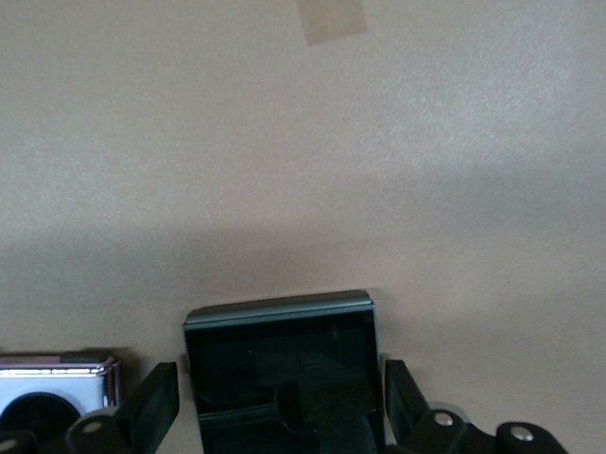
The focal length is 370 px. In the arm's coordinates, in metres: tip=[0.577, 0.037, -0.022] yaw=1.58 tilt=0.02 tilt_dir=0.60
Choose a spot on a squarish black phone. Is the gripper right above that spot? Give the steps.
Squarish black phone: at (280, 364)
Where the gripper would land: (282, 369)
Gap right in the picture ≈ 0.000 m
Gap up in the picture ≈ 0.014 m
Picture right, in the arm's axes = (cos(yaw), sin(yaw)) = (cos(1.58), sin(1.58)) = (-0.009, 1.000)
Picture up, in the arm's axes = (-sin(yaw), cos(yaw)) = (-1.000, -0.009)
Move = gap right · picture right + gap up · picture up = 0.000 · (-0.009, 1.000) + 0.014 · (-1.000, -0.009) = (-0.014, 0.000) m
Target = tip + move = (0.577, 0.037) + (-0.014, 0.000) = (0.563, 0.037) m
Distance to move = √((-0.014)² + 0.000²) = 0.014 m
Lined up (within 0.02 m)? 0.014 < 0.02, so yes
